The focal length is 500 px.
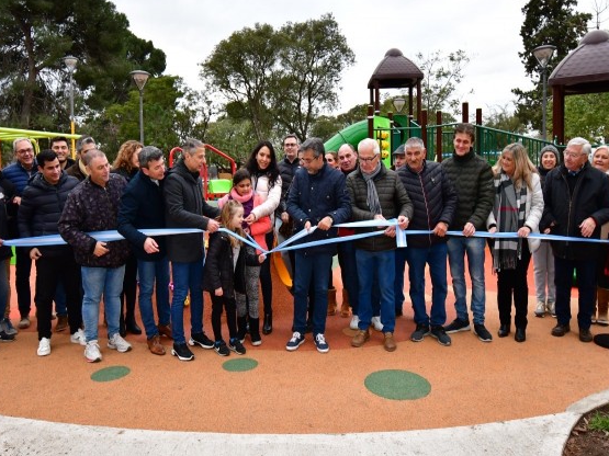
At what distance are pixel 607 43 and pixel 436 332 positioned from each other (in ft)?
23.5

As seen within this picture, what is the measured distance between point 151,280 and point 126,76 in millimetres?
38148

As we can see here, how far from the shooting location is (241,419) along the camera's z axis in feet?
11.8

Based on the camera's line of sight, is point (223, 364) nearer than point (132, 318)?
Yes

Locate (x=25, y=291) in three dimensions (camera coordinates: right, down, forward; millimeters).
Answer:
(-3293, 738, 5936)

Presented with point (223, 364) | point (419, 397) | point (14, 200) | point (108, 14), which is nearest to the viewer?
point (419, 397)

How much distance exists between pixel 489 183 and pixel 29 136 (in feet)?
21.7

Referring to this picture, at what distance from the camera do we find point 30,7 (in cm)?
3472

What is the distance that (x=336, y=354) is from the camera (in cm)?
485

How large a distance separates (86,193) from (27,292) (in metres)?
2.11

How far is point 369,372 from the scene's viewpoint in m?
4.39

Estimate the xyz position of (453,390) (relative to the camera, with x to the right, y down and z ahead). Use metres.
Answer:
(1.16, 1.26, 3.98)

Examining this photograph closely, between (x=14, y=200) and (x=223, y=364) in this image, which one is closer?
(x=223, y=364)

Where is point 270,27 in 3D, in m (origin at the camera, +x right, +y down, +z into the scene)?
(-2.41, -14.18, 34.34)

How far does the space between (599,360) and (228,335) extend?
11.8 feet

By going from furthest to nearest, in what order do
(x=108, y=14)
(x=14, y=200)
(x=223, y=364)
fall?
(x=108, y=14)
(x=14, y=200)
(x=223, y=364)

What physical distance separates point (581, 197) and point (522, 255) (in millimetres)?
791

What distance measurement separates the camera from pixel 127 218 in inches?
181

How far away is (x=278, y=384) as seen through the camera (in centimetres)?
417

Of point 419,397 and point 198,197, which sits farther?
point 198,197

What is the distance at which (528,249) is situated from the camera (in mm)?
4950

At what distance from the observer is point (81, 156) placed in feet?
16.2

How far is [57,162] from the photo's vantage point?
511 centimetres
